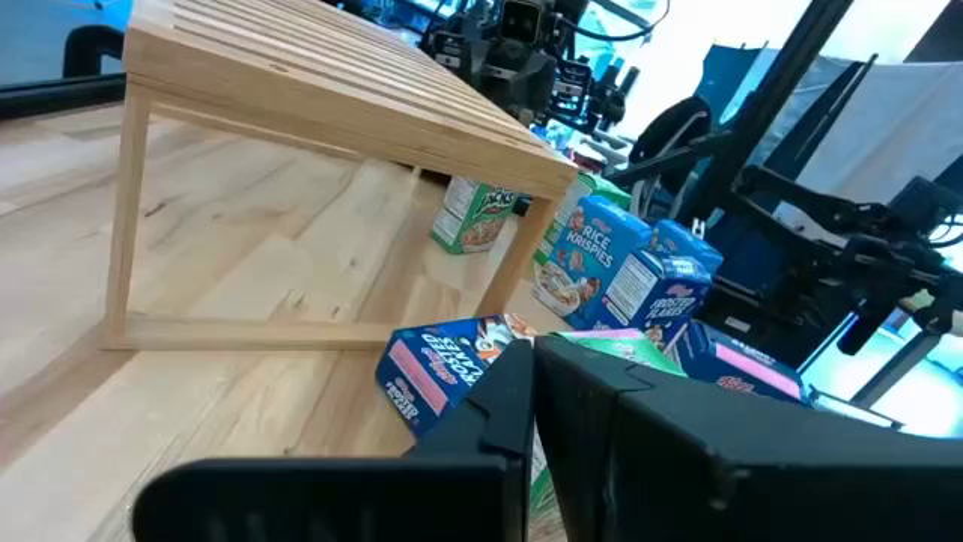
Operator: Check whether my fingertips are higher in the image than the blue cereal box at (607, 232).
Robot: no
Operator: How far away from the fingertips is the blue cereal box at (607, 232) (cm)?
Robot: 40.3
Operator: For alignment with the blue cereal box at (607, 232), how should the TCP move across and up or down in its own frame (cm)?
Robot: right by 11.0, down by 7.1
